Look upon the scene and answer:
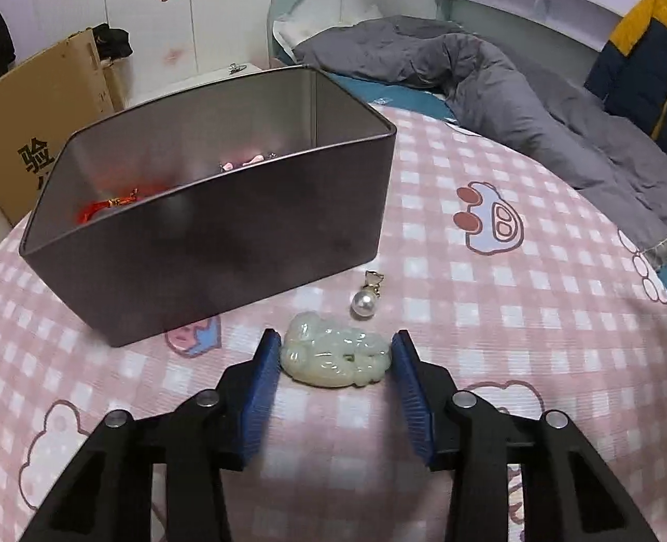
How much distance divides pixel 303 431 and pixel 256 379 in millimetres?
32

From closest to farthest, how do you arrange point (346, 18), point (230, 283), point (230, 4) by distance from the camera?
1. point (230, 283)
2. point (230, 4)
3. point (346, 18)

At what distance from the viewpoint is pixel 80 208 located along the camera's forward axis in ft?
0.405

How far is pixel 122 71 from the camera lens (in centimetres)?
100.1

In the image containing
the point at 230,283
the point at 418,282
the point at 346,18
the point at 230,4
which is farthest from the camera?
the point at 346,18

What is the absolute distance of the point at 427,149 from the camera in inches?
8.47

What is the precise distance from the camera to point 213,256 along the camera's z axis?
0.107m

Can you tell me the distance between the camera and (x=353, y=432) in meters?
0.105

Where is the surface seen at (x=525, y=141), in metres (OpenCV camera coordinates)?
(0.413, -0.274, 0.558)

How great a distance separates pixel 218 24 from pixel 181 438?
1.641 meters

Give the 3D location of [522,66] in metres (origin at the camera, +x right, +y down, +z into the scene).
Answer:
(0.732, -0.786, 0.894)

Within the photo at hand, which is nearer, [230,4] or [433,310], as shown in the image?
[433,310]

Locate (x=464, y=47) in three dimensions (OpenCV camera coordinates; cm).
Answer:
(41.4, -70.1, 76.6)

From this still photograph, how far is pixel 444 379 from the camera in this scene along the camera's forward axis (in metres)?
0.089

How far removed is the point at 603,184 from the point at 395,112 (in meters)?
0.516

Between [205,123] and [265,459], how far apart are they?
16.3 cm

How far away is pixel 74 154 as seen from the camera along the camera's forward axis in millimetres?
118

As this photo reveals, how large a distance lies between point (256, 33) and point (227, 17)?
181 millimetres

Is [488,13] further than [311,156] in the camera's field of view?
Yes

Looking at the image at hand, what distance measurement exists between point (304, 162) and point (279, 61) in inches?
60.70

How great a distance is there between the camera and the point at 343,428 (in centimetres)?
10.6

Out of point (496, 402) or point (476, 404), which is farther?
point (496, 402)

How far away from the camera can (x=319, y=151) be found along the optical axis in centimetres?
9.4
